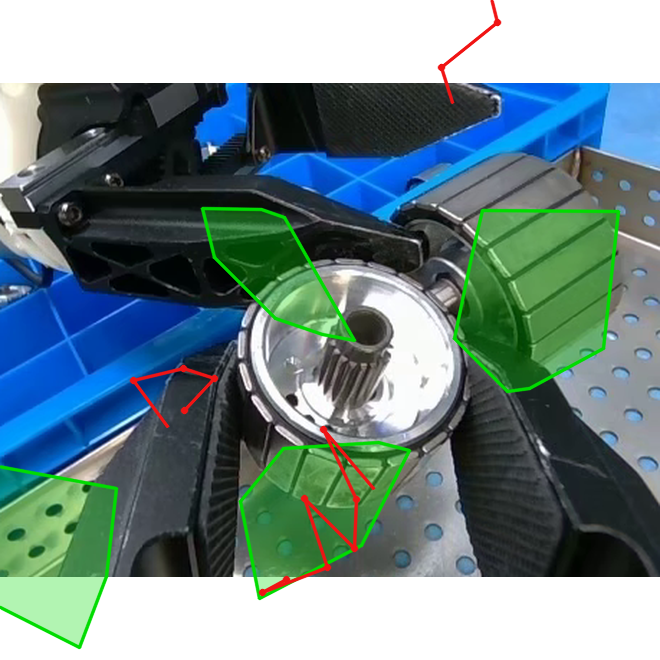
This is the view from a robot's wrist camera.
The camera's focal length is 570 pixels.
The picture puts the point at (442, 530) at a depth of 199 millimeters.
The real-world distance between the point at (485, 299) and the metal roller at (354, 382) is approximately 34 millimeters.
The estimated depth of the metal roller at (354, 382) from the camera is 80 millimeters.
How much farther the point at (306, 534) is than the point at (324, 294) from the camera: 113 millimeters.
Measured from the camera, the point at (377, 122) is 147 millimeters away.
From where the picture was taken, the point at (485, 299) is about 101 millimeters away.
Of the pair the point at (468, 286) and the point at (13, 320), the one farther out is the point at (13, 320).
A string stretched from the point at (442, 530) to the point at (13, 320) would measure 218 millimeters.
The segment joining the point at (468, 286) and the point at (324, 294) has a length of 27 millimeters.
